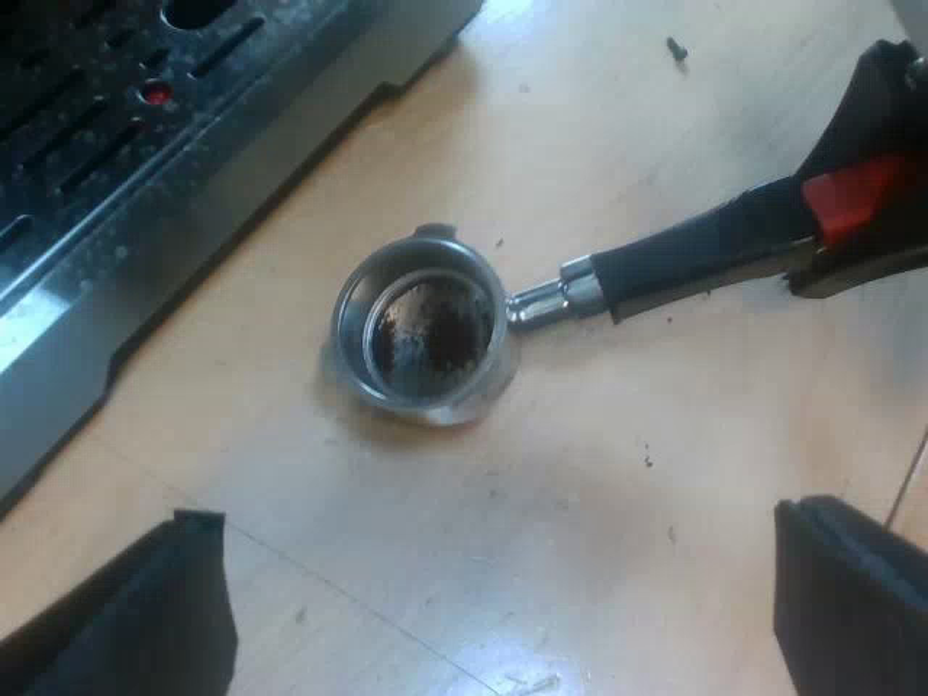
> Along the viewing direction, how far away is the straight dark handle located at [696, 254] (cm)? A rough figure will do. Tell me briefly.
The distance between the lens and the straight dark handle located at [696, 254] is 29 cm.
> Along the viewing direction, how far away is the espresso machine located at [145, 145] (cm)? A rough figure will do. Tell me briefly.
The distance between the lens and the espresso machine located at [145, 145] is 29 cm.
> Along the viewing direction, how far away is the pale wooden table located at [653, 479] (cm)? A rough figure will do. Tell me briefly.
The distance between the lens and the pale wooden table located at [653, 479] is 31 cm.
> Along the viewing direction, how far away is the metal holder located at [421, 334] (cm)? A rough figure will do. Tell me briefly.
The distance between the lens and the metal holder located at [421, 334] is 32 cm.
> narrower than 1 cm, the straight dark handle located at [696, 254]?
no
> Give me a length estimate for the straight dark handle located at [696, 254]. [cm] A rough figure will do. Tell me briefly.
Measured end to end, the straight dark handle located at [696, 254] is approximately 7 cm.
